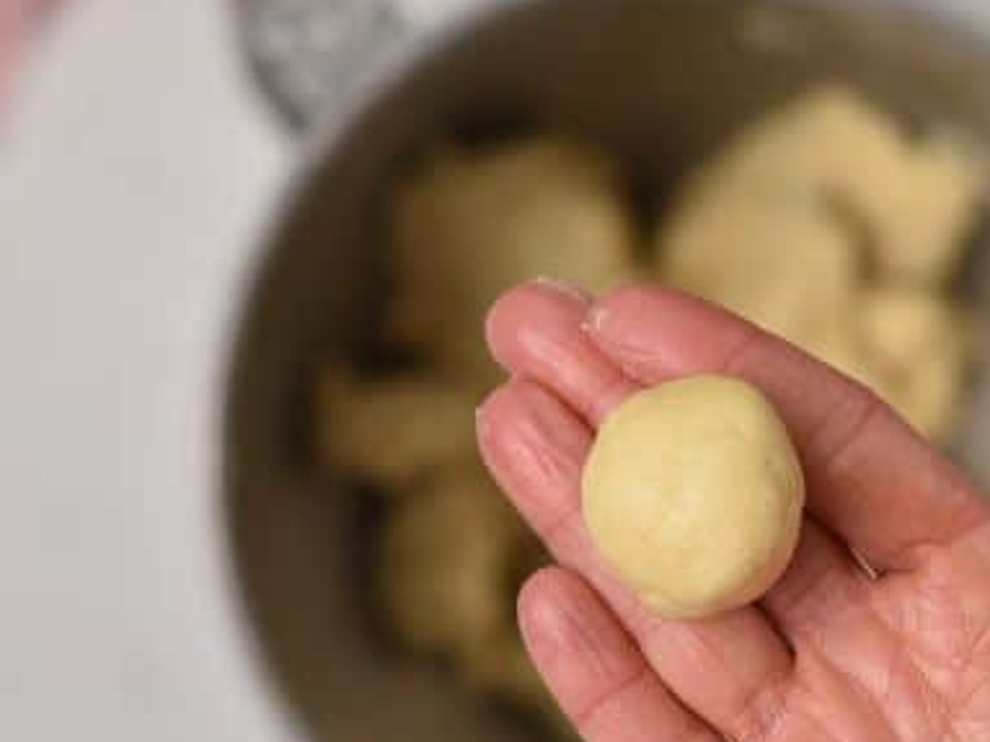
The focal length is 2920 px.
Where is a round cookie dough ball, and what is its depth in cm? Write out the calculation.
Pixel: (694, 495)
Endpoints: (686, 378), (704, 614)
Size in the image = sqrt((704 - 686)^2 + (614 - 378)^2) = 237 px
True size: about 3.7 cm
Distance = focal length * true size / size in the image = 2920 * 3.7 / 237 = 45.6 cm
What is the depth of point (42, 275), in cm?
57.6
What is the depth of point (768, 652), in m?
0.468
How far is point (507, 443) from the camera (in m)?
0.475
